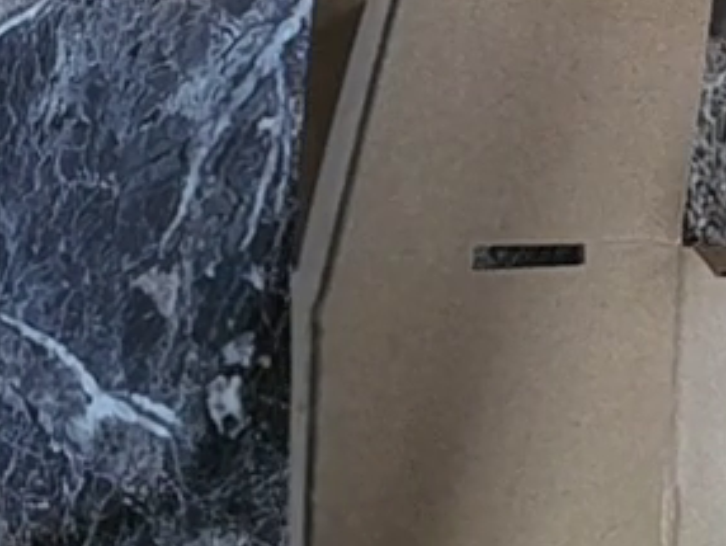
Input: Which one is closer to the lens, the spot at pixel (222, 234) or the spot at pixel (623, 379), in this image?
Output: the spot at pixel (623, 379)
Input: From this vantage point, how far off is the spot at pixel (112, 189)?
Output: around 9.4 inches
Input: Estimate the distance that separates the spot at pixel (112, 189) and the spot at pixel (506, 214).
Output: around 5.3 inches
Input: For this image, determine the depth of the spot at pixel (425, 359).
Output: around 5.3 inches
